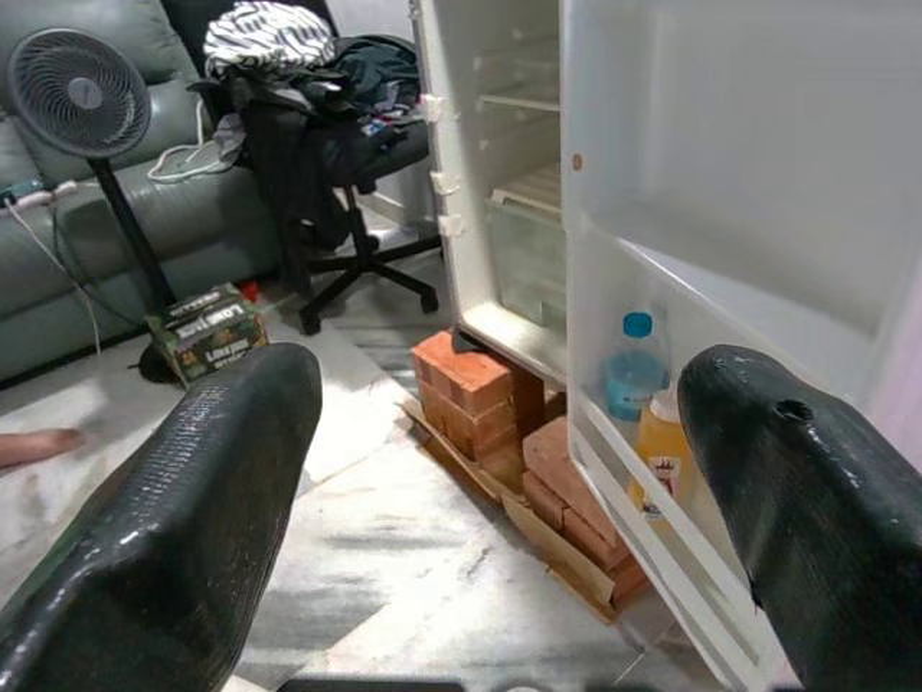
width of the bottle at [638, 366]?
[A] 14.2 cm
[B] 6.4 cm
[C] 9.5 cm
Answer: B
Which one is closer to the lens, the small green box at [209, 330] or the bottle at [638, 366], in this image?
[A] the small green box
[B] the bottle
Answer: B
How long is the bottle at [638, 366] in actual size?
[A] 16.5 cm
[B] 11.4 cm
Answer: B
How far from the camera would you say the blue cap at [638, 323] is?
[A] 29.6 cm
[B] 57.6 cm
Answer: B
